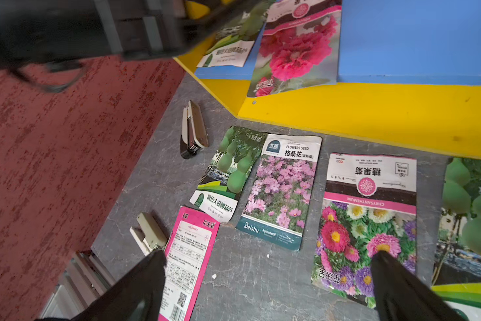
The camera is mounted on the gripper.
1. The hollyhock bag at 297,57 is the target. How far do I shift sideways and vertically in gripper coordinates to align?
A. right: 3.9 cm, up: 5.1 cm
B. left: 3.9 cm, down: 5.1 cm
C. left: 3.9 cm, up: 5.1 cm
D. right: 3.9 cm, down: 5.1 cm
A.
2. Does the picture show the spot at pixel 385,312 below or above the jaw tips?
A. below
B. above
A.
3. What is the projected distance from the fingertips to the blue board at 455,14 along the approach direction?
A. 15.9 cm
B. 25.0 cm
A.
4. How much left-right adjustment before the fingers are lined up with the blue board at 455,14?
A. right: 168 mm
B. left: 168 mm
A.
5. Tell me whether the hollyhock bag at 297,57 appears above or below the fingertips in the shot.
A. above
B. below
A.
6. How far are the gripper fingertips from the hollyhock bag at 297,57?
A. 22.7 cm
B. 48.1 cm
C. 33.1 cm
A.
